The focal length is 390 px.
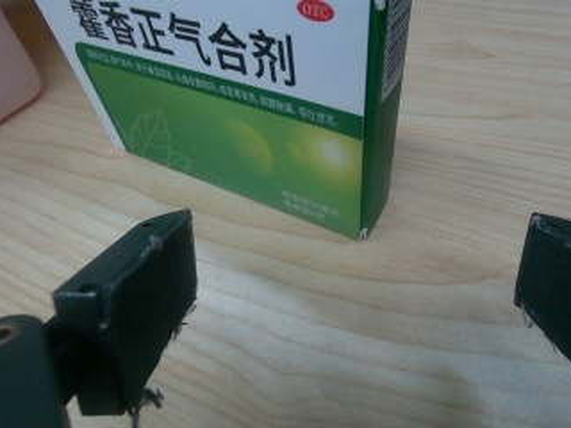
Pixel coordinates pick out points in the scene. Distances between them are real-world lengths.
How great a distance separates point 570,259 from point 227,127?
0.12 metres

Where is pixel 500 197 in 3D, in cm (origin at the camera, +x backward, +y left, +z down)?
(-15.9, -9.2, -0.7)

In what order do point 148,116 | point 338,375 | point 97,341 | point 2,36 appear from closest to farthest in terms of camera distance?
point 97,341 < point 338,375 < point 148,116 < point 2,36

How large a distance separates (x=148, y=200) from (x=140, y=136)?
3.2cm

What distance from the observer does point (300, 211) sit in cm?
15.9

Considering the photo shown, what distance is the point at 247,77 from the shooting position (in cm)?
12.4

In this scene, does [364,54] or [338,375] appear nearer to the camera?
[364,54]

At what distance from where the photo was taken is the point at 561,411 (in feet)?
0.34

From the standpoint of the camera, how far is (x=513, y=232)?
14.6cm

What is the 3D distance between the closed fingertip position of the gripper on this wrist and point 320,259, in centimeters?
3.9

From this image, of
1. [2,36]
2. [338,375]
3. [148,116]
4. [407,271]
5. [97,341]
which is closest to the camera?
[97,341]

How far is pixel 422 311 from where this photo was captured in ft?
0.42

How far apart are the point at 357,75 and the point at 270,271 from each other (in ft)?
0.26

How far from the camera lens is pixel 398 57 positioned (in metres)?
0.11

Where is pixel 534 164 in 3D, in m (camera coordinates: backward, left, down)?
(-0.170, -0.115, -0.023)

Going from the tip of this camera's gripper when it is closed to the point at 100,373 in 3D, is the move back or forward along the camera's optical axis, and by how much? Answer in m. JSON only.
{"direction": "back", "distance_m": 0.045}

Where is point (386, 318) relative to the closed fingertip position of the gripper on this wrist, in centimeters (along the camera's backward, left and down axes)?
(-1.8, -1.6, 2.9)

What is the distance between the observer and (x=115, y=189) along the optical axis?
0.19 metres

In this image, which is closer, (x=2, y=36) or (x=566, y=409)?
(x=566, y=409)

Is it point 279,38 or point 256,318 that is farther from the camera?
point 256,318

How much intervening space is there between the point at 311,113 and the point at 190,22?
4.7 cm

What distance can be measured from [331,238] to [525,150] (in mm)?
107

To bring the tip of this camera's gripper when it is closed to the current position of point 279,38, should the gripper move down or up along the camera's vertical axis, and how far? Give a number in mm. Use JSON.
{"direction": "up", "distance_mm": 55}

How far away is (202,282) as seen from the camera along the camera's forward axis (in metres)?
0.15

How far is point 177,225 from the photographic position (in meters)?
0.09

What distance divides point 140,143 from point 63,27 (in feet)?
0.18

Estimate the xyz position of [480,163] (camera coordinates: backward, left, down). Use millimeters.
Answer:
(-174, -91, -24)
